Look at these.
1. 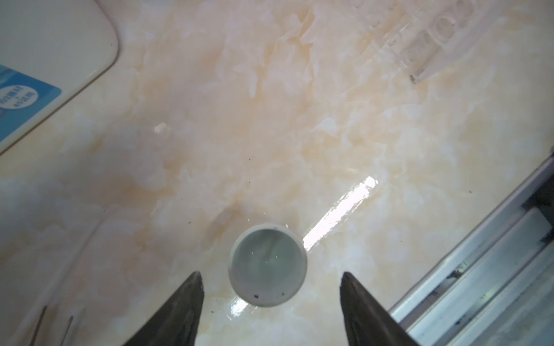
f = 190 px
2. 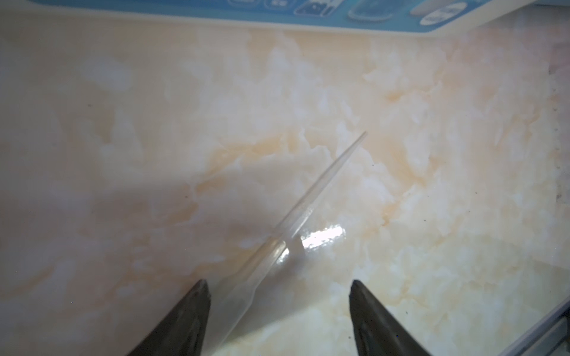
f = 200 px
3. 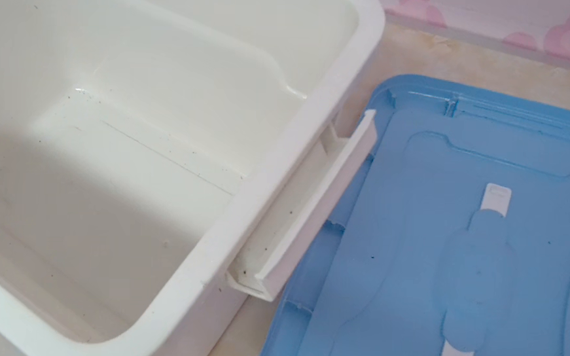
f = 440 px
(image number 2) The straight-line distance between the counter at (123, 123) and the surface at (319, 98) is 9.6 centimeters.
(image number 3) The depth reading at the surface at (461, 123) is 43.6 centimeters.
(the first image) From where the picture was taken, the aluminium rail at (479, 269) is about 15.4 centimeters away.
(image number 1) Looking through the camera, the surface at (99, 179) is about 14.4 centimeters away.
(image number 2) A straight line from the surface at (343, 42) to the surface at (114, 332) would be 18.0 centimeters long.
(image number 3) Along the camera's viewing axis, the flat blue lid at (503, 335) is 32.4 centimeters out.
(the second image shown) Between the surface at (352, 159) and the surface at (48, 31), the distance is 14.8 centimeters.
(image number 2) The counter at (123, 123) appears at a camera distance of 8.5 centimeters.
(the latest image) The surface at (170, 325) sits 14.9 centimeters from the camera.
